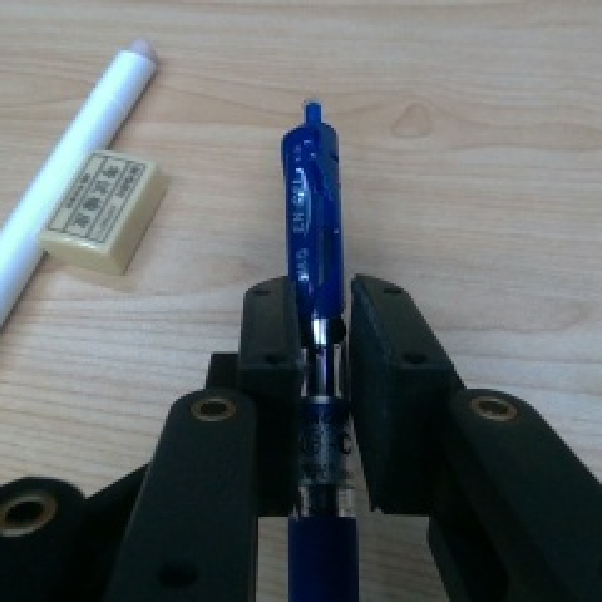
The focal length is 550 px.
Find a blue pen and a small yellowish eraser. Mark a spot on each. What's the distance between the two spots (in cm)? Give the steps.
Blue pen: pixel (322, 520), depth ~ 8.5 cm
Small yellowish eraser: pixel (94, 232), depth ~ 14.3 cm
Offset across the image ~ 7.5 cm
Depth offset = 14.3 - 8.5 = 5.8 cm
Total distance = sqrt(offset across the image**2 + depth offset**2) = sqrt(7.5**2 + 5.8**2) = 9.5 cm
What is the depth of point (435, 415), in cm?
7.5
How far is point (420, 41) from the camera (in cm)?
18.4
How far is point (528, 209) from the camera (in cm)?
14.9
